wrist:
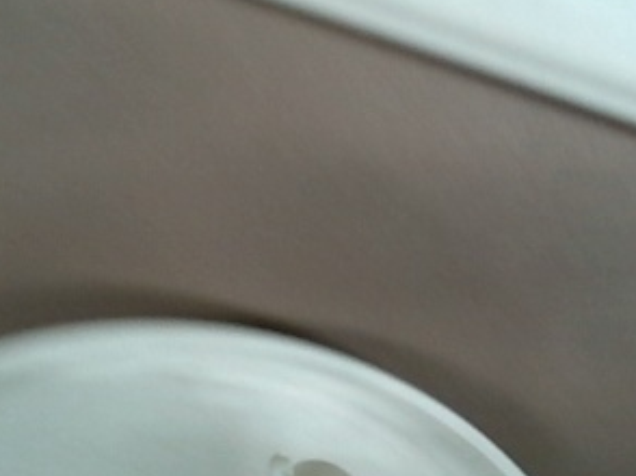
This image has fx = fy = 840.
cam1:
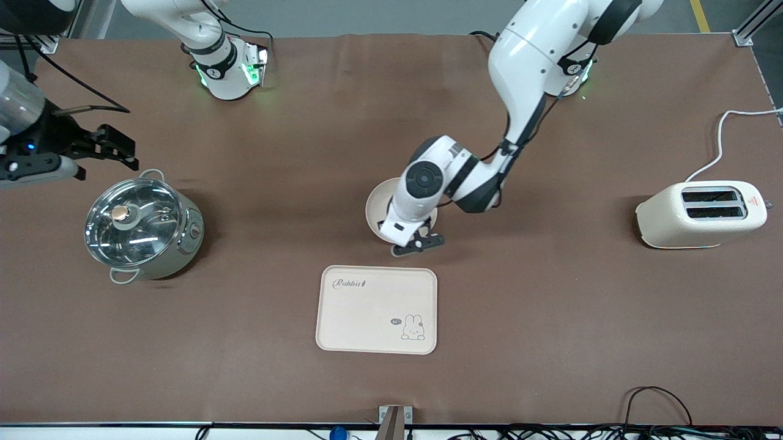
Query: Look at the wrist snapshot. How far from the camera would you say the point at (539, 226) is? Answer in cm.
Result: Around 18.8 cm.
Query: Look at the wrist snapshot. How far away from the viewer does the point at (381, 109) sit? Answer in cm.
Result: Around 17.9 cm.
